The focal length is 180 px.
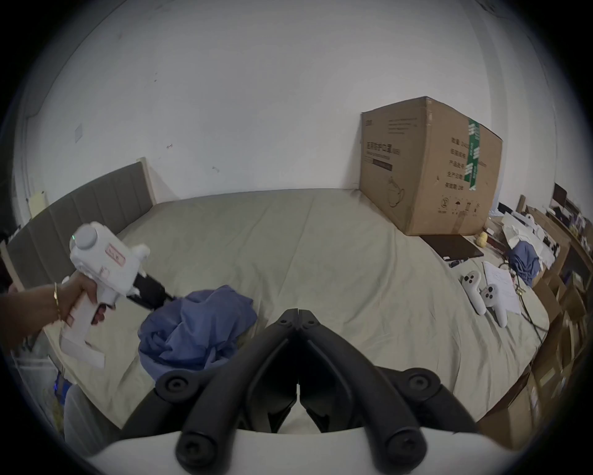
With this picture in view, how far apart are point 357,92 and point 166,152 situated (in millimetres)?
1279

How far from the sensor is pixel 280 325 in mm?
90

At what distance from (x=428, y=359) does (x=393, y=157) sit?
69.6 cm

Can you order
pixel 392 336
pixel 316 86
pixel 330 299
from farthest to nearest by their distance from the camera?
pixel 316 86 → pixel 330 299 → pixel 392 336

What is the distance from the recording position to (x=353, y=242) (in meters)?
0.525

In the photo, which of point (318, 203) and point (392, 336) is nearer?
point (392, 336)

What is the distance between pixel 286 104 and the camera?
812 millimetres

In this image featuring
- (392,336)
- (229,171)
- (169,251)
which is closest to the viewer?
(392,336)

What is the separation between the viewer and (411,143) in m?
0.466

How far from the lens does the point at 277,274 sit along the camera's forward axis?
413mm

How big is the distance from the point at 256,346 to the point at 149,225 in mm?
984

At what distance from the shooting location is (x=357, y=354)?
2.43 inches

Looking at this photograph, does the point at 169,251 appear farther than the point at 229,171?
No

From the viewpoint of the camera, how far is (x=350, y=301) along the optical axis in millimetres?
334

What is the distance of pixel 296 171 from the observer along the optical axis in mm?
1023

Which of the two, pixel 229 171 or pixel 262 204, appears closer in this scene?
pixel 262 204

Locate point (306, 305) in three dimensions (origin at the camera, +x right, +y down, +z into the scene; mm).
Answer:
(21, 134, 331)

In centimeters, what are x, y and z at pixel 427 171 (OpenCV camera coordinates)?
(42.6, -21.5, 44.1)

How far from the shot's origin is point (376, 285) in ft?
1.210

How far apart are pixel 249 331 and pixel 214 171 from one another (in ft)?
3.383

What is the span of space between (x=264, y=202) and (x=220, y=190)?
422 mm

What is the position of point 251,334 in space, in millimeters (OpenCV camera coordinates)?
(-78, 170, 274)

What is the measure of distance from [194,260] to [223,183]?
73.9 cm
